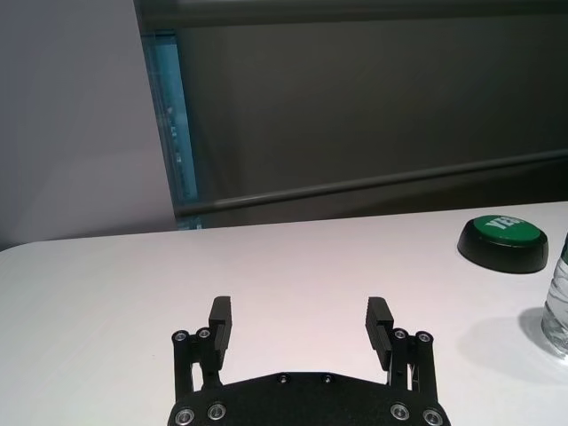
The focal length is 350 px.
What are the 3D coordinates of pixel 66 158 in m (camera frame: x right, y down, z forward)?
(-0.287, -0.072, 0.461)

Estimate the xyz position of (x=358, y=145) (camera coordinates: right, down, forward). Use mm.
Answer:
(201, -176, 907)

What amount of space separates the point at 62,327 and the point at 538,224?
0.567m

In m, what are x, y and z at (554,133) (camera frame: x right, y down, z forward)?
(0.790, -0.228, 0.996)

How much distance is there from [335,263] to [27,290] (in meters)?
0.342

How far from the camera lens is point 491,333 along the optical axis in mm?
280

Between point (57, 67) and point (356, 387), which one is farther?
point (57, 67)

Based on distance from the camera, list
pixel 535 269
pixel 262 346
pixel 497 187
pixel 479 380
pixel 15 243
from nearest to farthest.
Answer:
1. pixel 479 380
2. pixel 262 346
3. pixel 535 269
4. pixel 15 243
5. pixel 497 187

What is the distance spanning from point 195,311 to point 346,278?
0.514 feet

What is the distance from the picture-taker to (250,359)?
26.9cm

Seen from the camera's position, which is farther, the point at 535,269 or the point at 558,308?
the point at 535,269

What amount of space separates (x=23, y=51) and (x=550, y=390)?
0.599 metres

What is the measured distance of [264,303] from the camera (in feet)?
1.099

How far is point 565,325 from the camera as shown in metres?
0.254

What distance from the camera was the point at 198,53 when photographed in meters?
0.766

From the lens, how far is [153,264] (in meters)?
0.415

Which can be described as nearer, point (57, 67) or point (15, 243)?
point (57, 67)

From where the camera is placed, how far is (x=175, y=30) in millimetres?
743

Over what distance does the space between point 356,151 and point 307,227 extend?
19.19 inches

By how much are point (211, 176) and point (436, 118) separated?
1.994 feet

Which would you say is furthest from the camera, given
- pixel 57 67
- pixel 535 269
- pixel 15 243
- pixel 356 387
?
pixel 15 243

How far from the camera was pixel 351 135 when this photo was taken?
2.932 feet

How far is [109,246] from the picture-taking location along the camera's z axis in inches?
18.42
